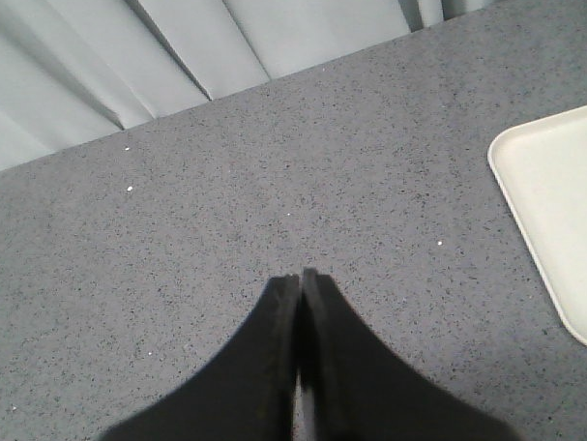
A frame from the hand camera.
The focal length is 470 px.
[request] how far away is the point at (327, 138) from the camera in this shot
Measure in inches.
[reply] 21.4 inches
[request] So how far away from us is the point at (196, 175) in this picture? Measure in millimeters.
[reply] 586 millimeters
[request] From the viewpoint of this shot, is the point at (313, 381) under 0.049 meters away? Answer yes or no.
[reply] no
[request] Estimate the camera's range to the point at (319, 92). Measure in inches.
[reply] 23.2 inches
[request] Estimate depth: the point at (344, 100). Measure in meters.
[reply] 0.567 meters
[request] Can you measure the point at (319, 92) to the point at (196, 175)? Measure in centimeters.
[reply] 18.5 centimeters
